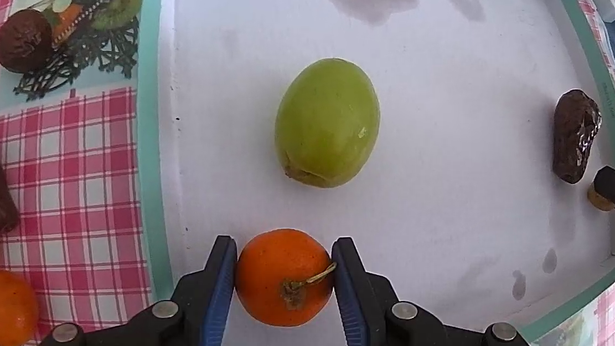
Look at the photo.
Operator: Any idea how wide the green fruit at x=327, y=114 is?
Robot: around 36 millimetres
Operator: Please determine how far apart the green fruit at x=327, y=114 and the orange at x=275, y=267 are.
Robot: around 53 millimetres
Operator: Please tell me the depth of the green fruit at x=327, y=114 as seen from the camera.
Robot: around 113 millimetres
